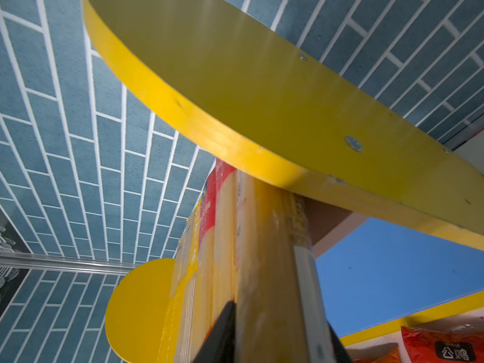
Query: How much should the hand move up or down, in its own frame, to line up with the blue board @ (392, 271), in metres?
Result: 0.173 down
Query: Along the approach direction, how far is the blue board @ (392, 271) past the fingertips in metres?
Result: 0.183
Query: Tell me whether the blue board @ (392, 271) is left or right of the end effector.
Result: right
